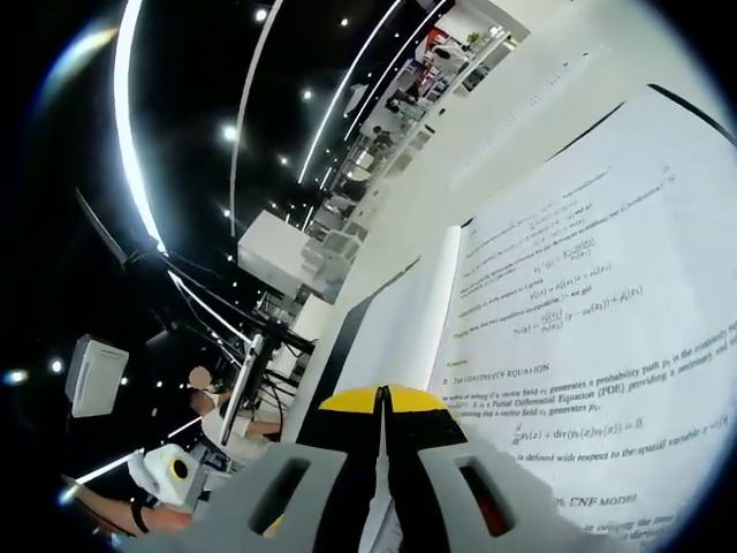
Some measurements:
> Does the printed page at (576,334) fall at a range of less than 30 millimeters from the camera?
no
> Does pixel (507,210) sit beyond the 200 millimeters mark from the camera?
no
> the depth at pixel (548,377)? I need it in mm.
67
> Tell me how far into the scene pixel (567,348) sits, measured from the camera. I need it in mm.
66
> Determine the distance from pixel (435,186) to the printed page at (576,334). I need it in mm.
365
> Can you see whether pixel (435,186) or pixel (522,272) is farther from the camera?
pixel (435,186)
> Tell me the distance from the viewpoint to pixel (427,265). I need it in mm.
233
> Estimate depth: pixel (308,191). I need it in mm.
4875
